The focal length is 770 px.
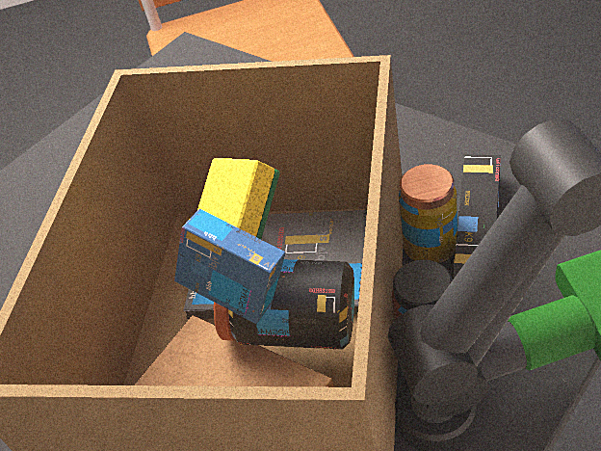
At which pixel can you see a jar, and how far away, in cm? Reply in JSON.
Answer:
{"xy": [429, 213], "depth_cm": 80.5}

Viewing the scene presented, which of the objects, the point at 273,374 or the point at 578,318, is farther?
the point at 273,374

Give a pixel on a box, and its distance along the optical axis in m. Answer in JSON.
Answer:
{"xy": [228, 265], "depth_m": 0.645}

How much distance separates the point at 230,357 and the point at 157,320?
0.149m

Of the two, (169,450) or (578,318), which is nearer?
(169,450)

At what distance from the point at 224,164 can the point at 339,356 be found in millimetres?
236

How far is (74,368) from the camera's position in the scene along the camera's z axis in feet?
2.380

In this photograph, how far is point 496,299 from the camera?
0.586m

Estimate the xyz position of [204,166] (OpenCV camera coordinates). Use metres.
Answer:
(-0.114, -0.071, 0.924)

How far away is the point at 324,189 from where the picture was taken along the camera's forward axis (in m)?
0.927

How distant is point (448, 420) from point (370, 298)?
193mm

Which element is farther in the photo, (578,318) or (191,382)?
(191,382)

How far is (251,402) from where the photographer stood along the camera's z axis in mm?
538

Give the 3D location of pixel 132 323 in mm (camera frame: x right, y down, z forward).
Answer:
(-184, 107, 851)

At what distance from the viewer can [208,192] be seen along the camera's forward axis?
29.16 inches

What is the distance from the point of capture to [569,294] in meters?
0.712

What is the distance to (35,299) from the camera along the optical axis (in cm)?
66.3

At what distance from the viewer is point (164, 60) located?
4.099 ft

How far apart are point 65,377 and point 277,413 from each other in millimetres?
255
